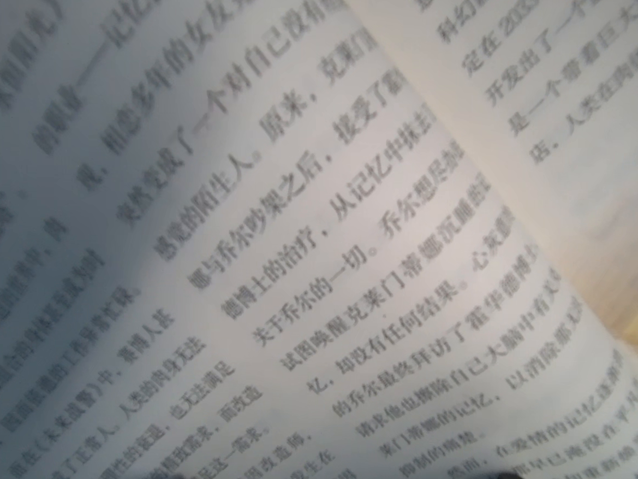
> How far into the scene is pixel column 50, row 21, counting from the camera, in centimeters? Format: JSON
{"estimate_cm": 6}
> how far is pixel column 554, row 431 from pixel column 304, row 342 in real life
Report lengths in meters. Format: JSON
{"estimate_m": 0.06}
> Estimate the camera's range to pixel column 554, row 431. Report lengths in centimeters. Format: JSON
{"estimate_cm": 8}
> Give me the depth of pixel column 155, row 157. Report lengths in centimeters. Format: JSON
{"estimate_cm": 7}
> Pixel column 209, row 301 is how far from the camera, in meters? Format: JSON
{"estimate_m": 0.08}
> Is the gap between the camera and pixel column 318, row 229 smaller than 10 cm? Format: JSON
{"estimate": true}
